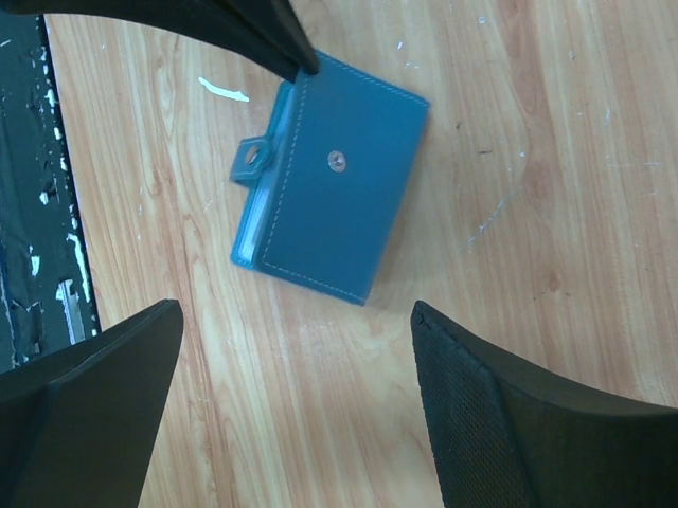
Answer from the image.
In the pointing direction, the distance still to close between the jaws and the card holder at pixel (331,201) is 5.6 cm.
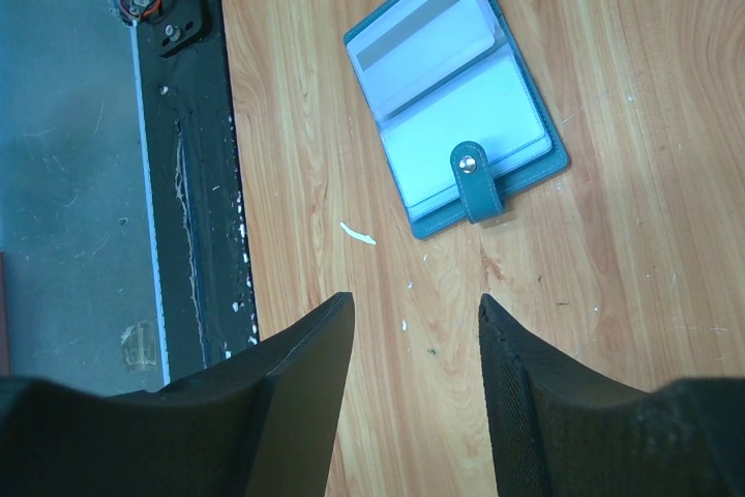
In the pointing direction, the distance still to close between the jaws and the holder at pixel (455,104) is 15.4 cm.
